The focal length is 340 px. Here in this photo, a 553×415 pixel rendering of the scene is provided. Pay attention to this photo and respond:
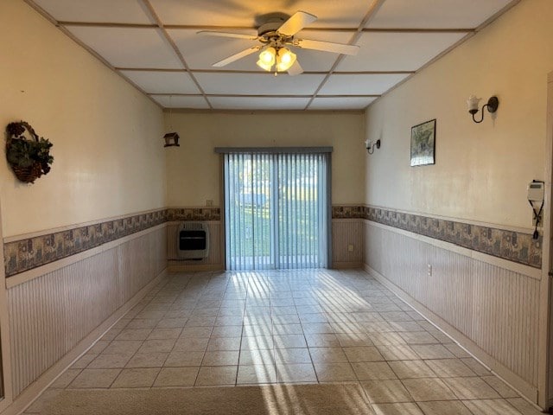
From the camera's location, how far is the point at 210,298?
4.45 m

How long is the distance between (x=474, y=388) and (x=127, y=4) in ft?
12.1

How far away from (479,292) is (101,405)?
2.99 meters

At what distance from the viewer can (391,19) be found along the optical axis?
106 inches

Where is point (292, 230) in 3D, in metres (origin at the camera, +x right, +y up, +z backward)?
(0.28, -0.40, -5.93)

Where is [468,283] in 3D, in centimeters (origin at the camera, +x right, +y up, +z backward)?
(168, -66, -300)

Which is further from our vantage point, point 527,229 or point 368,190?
point 368,190

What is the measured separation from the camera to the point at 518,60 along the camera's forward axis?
2.44 metres

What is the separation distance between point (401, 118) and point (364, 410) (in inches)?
135

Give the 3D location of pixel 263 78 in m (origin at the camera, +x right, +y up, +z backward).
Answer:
(-0.15, 1.51, -4.03)

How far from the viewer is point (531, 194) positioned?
2.28 metres

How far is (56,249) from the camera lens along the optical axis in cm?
268

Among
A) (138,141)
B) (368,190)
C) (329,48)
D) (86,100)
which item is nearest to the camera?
(329,48)

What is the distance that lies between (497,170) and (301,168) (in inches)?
137

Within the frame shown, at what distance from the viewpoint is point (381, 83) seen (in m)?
4.36

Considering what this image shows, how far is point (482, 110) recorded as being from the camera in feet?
9.25

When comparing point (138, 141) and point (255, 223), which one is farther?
point (255, 223)

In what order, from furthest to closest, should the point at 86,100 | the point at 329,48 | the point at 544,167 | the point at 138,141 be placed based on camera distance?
the point at 138,141
the point at 86,100
the point at 329,48
the point at 544,167

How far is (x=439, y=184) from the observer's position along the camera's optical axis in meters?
3.51

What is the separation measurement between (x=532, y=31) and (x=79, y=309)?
4.07m

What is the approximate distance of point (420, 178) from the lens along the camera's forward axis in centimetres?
390

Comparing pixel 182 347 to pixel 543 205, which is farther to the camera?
pixel 182 347

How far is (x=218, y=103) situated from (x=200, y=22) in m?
2.54
